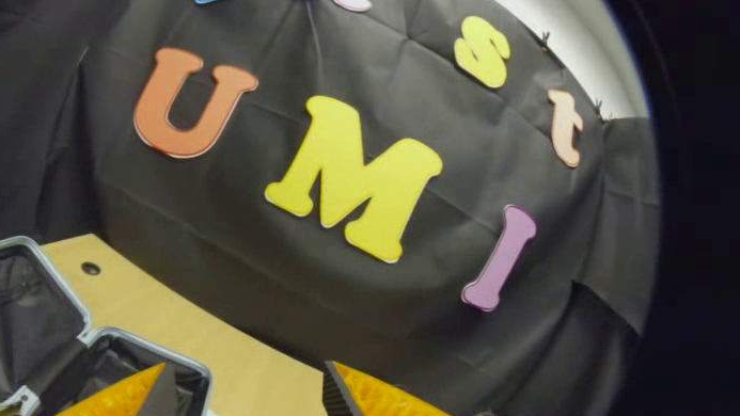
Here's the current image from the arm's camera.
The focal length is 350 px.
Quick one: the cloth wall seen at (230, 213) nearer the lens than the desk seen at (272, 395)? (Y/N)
N
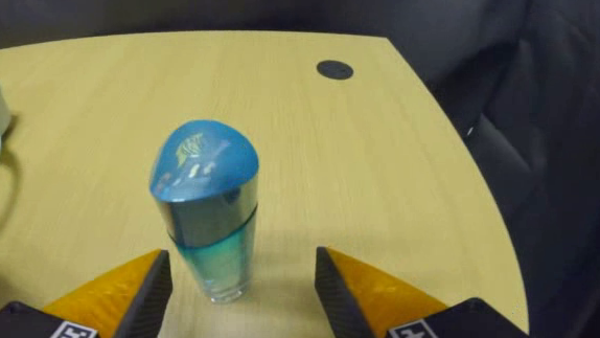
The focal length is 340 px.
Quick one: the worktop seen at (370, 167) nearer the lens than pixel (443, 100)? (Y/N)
Y
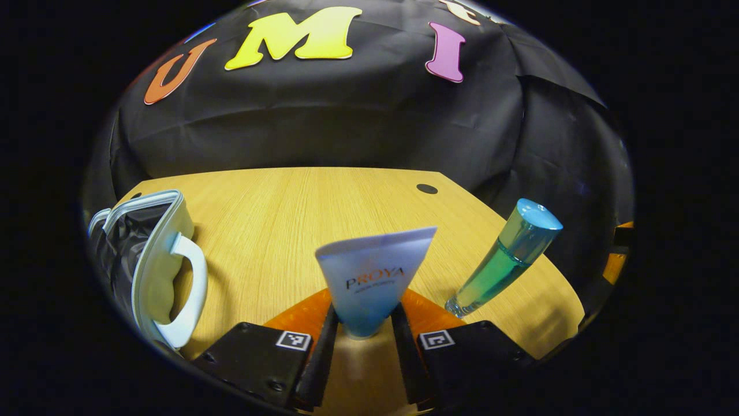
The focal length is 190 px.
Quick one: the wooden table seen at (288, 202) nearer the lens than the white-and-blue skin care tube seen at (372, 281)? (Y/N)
N
